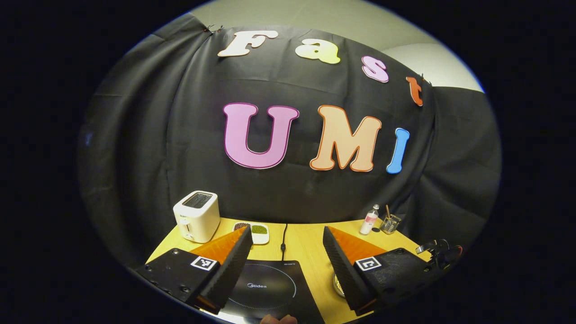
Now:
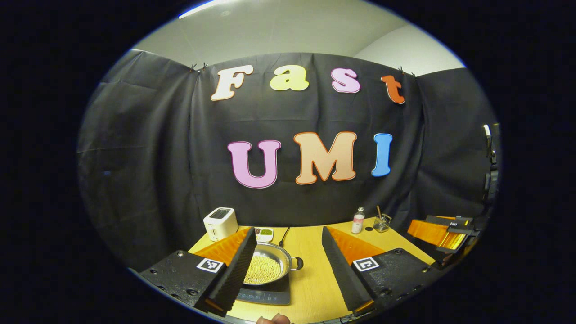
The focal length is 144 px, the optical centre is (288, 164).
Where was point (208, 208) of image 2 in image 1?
[180, 190]
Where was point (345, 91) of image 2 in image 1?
[374, 77]
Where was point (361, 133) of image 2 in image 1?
[384, 123]
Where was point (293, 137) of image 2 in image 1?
[316, 107]
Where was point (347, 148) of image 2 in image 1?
[371, 135]
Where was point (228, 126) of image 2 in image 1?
[232, 83]
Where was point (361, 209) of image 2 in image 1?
[376, 207]
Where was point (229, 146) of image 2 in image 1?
[226, 108]
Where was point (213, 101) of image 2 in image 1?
[221, 56]
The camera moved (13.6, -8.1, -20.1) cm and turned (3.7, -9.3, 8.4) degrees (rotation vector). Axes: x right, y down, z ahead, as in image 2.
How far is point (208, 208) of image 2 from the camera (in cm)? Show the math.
Match in image 1: (180, 190)
Lens distortion: too large to triangulate
Depth by eye ≈ 81.5 cm
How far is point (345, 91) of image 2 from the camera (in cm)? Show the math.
Match in image 1: (374, 77)
Lens distortion: too large to triangulate
Depth by eye ≈ 69.8 cm
